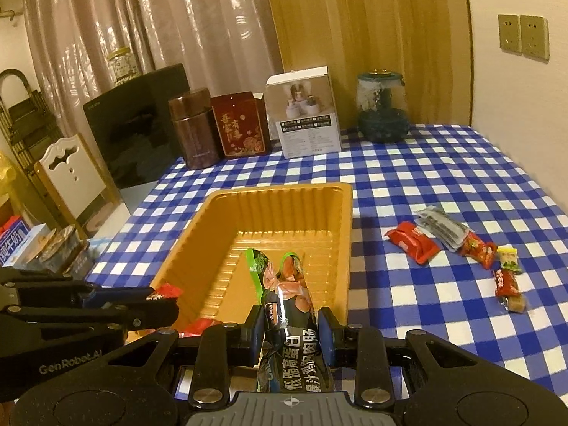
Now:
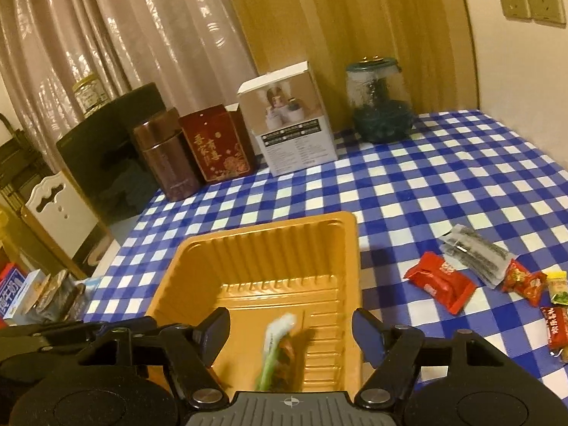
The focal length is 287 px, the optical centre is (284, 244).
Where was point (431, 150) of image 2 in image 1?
[421, 153]
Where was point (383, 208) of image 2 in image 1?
[373, 190]
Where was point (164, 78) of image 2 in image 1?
[186, 61]
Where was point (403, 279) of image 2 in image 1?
[383, 237]
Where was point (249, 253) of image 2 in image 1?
[265, 207]
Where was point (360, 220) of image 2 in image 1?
[354, 196]
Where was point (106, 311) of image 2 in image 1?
[127, 250]
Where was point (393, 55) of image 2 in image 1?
[400, 71]
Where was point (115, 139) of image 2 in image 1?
[142, 109]
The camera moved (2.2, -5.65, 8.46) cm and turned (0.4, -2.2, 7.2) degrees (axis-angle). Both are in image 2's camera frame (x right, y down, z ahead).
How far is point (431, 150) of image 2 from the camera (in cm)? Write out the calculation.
Match in image 1: (421, 153)
Lens distortion: too large to triangulate
Depth ~ 43.0 cm
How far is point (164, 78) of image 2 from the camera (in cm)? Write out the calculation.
Match in image 1: (186, 61)
Lens distortion: too large to triangulate
Depth ~ 121.6 cm
